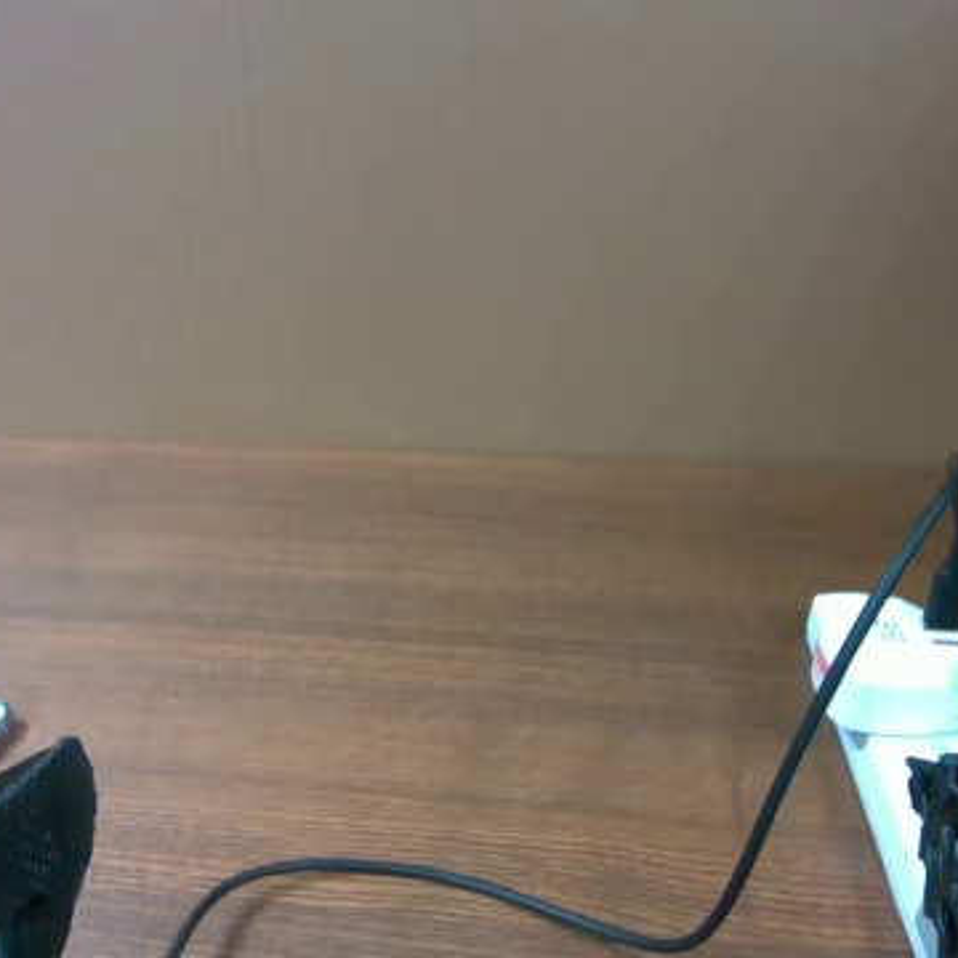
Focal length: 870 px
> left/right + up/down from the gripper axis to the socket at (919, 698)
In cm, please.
15.5 cm right; 14.2 cm down
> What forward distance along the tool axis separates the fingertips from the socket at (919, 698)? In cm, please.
Approx. 19.3 cm
